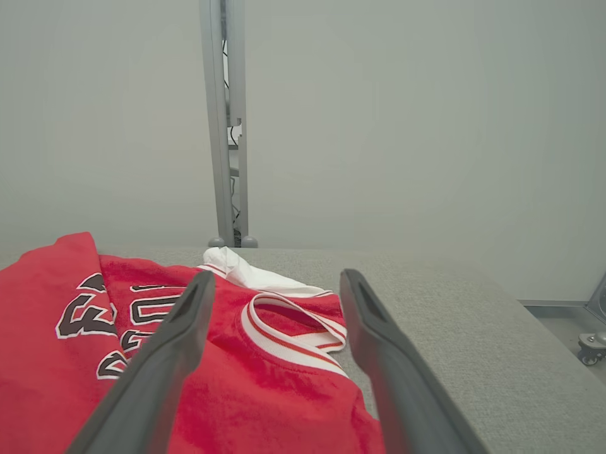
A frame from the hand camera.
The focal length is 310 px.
Of the pair the spot at pixel (560, 217) and the spot at pixel (278, 89), the one farther out is the spot at pixel (560, 217).
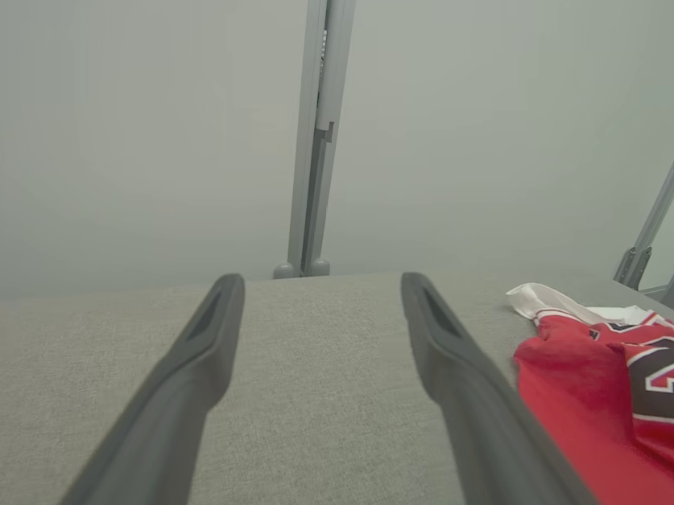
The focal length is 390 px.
Of the pair the spot at pixel (68, 115) and the spot at pixel (123, 314), the one farther out is the spot at pixel (68, 115).
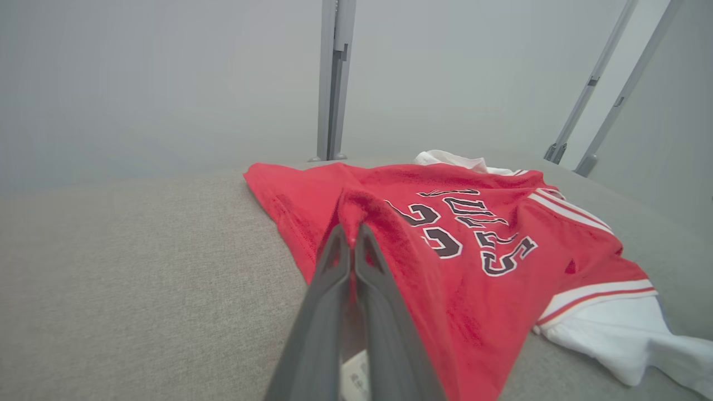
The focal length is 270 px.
Of the pair the spot at pixel (79, 385) and the spot at pixel (53, 195), the one farther out is the spot at pixel (53, 195).
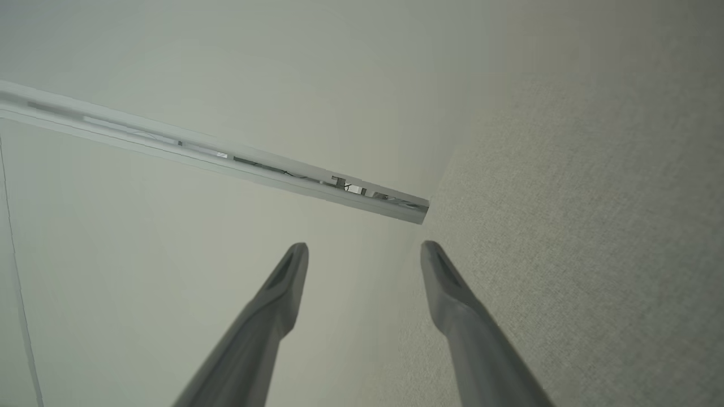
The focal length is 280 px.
Of the pair the spot at pixel (457, 290) and the spot at pixel (383, 73), the one farther out is the spot at pixel (383, 73).
